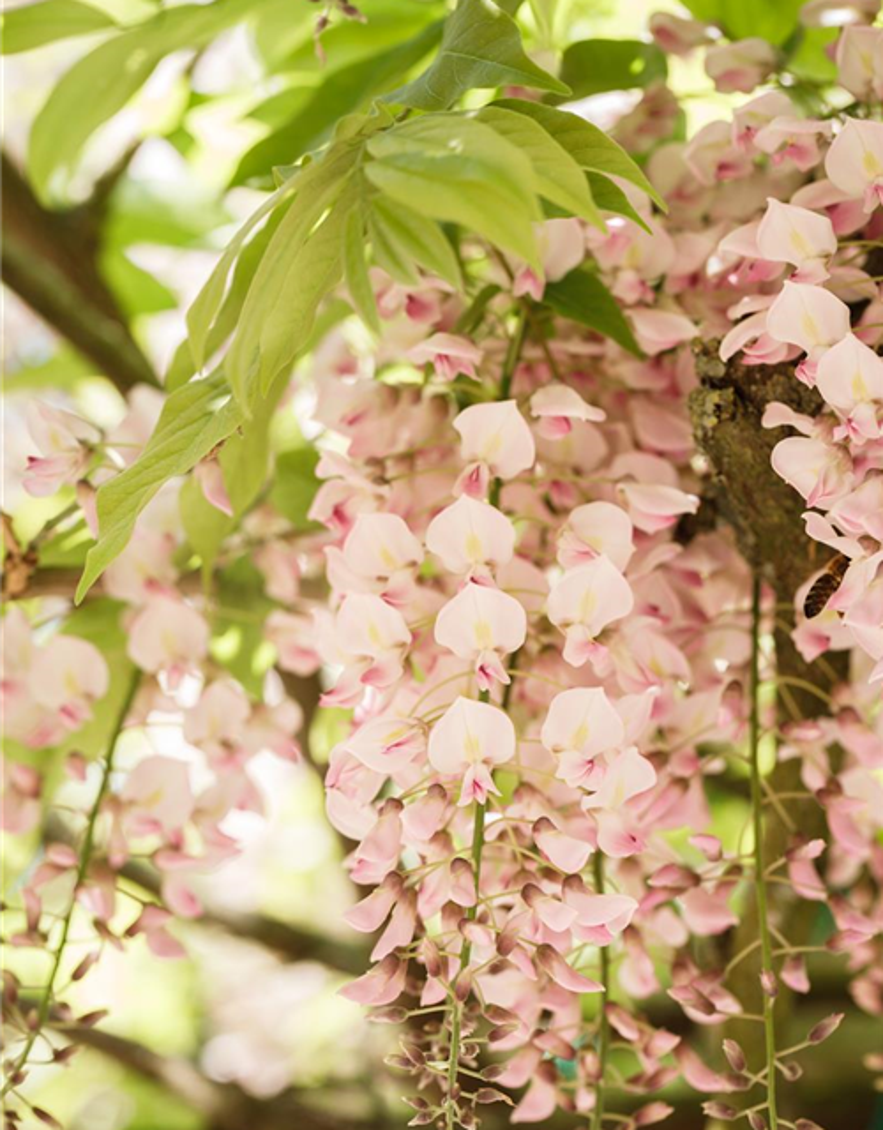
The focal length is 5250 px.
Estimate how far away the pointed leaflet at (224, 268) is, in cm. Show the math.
Edges: (293, 175), (193, 365)
Actual size ≈ 5.1 cm
Size in pixels = √((293 - 193)² + (365 - 175)²) = 215 px
Depth = focal length × actual size / size in pixels = 5250 × 5.1 / 215 = 124.5 cm
